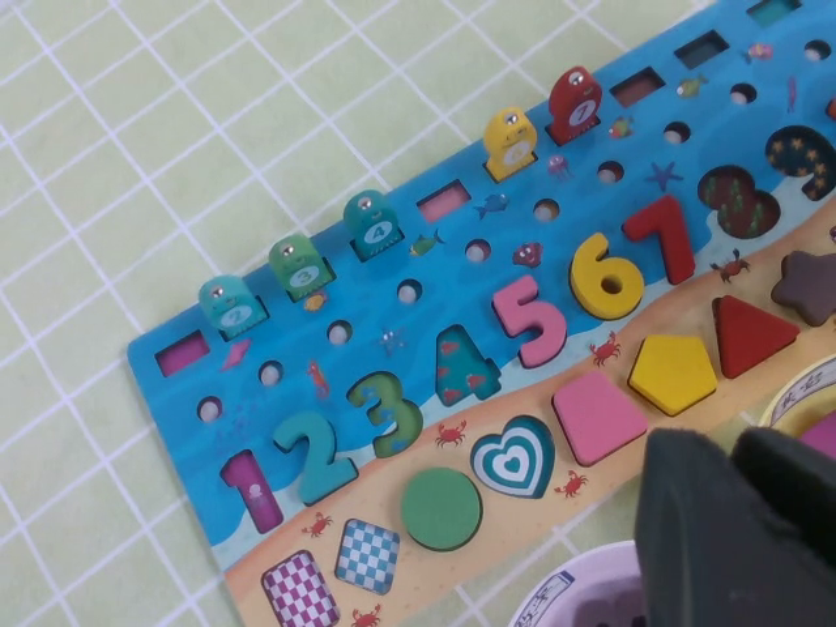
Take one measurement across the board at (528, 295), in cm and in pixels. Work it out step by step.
Actual size ≈ 18.0 cm
Endpoints: (448, 158), (634, 475)
Apparent size = √((634 - 448)² + (475 - 158)²) = 368 px
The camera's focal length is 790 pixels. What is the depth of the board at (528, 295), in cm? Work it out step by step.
Depth = focal length · actual size / apparent size = 790 · 18.0 / 368 = 38.6 cm
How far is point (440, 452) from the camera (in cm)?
35.1
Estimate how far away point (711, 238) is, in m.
0.369
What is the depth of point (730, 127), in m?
0.389
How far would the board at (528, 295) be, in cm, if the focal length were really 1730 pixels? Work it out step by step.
Depth = focal length · actual size / apparent size = 1730 · 18.0 / 368 = 84.6 cm
